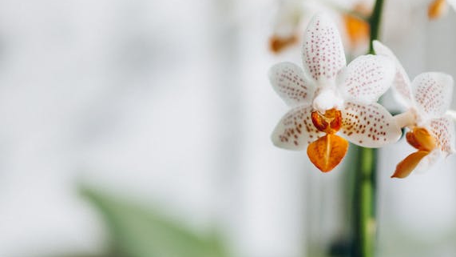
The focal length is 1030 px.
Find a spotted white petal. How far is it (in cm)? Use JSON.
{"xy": [323, 49], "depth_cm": 29.7}
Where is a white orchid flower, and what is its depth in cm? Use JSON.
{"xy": [332, 98], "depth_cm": 29.5}
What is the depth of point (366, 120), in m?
0.30
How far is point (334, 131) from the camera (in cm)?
29.5
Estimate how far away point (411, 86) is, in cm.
29.8
